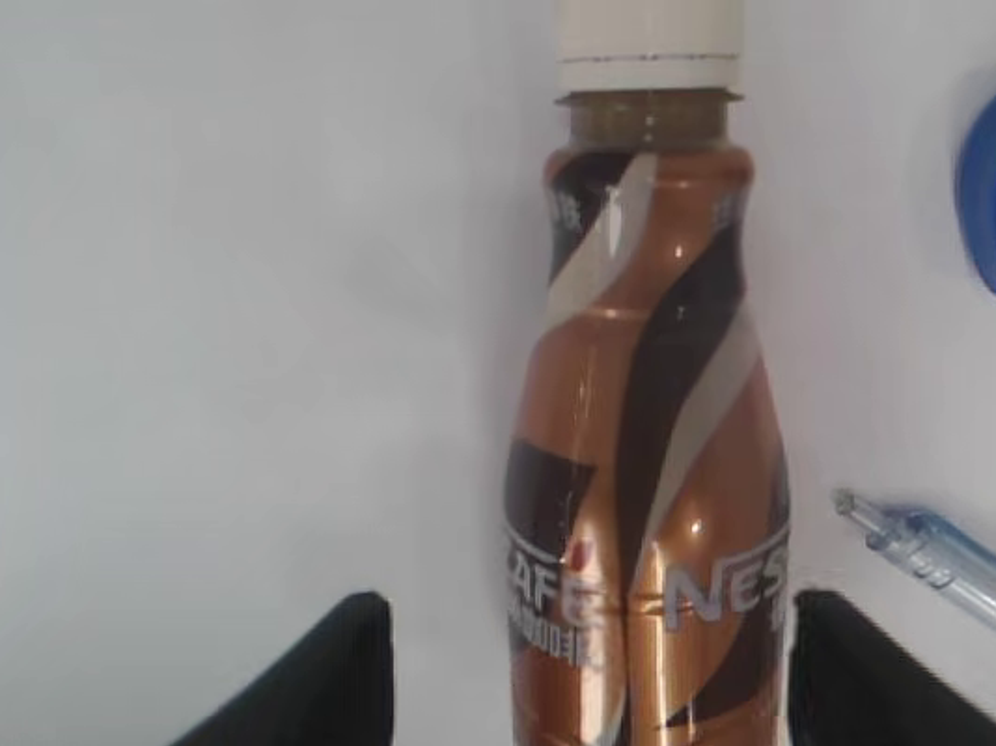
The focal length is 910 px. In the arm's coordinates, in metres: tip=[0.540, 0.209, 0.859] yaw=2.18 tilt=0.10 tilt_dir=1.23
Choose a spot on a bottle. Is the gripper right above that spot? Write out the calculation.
Bottle: at (648, 470)
Spot straight below the gripper: (579, 487)
Error right in the picture ≈ 0.011 m
Error up in the picture ≈ 0.004 m
Picture right, in the arm's axes = (cos(yaw), sin(yaw)) = (cos(2.18), sin(2.18)) = (-0.572, 0.820)
Picture up, in the arm's axes = (-sin(yaw), cos(yaw)) = (-0.820, -0.572)
Move = error right × picture right + error up × picture up = 0.011 × (-0.572, 0.820) + 0.004 × (-0.820, -0.572) = (-0.010, 0.007) m
Target = tip + move = (0.540, 0.209) + (-0.010, 0.007) = (0.530, 0.216) m
Length of the move = √((-0.010)² + 0.007²) = 0.012 m
Lined up (within 0.02 m)? 0.012 < 0.02, so yes
